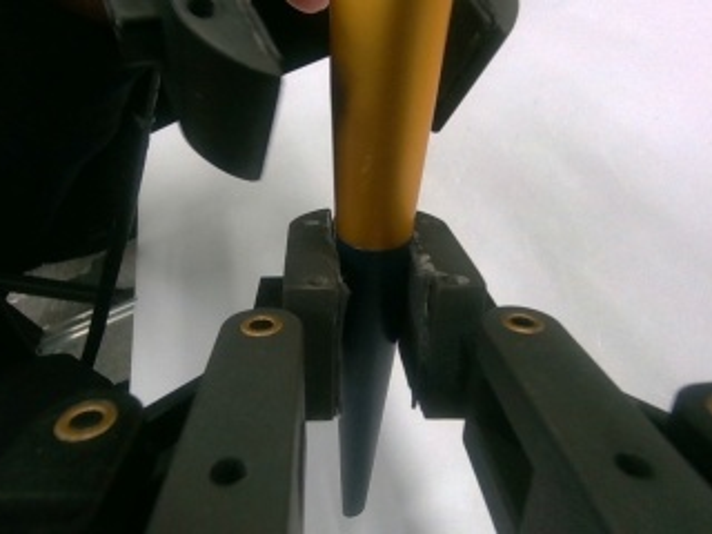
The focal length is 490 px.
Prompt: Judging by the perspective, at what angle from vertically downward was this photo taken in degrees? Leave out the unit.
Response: 45

